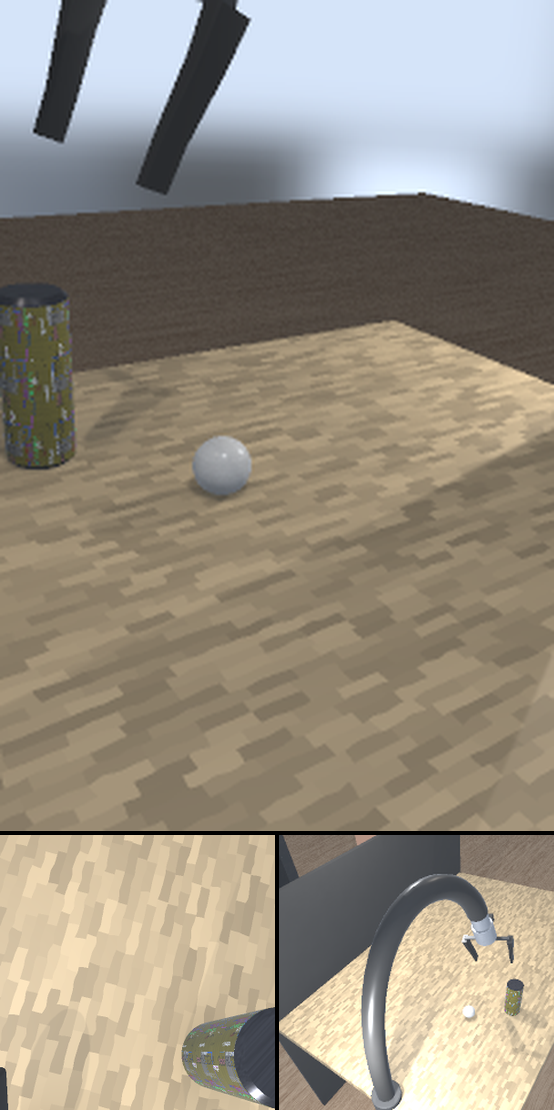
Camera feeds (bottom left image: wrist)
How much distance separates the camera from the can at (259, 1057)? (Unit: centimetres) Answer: 21.8
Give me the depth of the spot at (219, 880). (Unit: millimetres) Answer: 379
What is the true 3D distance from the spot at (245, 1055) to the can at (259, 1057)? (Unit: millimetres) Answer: 8
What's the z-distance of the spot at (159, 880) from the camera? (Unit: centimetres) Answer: 37.3
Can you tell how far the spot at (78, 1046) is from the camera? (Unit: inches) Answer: 13.4
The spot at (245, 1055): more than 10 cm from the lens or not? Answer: Yes
